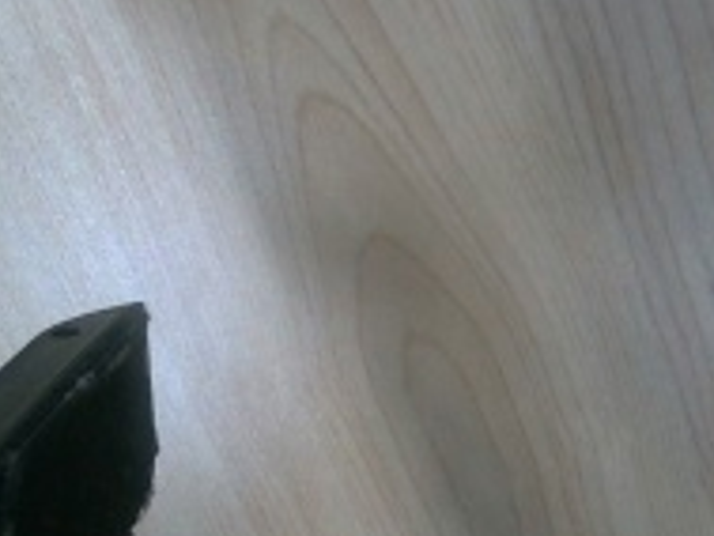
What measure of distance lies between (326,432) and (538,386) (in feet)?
0.14

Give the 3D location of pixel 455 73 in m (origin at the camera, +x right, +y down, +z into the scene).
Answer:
(0.019, -0.037, 0.160)

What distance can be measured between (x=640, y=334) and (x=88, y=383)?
0.12 metres

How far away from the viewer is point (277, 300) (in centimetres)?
16.4

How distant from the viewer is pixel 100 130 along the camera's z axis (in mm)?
161

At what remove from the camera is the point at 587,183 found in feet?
0.53

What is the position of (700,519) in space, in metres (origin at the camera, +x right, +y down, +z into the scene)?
(0.073, 0.053, 0.169)

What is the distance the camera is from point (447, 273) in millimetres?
164

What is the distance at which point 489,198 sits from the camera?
162mm

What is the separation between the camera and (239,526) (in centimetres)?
16.9

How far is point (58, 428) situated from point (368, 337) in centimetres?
9.5

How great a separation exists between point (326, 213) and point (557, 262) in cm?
4.7

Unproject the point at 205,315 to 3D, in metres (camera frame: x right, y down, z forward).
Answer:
(-0.030, 0.010, 0.165)

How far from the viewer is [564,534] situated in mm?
170

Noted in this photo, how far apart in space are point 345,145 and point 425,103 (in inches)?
0.68

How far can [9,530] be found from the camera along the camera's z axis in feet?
0.22

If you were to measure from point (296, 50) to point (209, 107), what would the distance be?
0.02 m

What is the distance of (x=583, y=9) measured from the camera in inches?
6.24
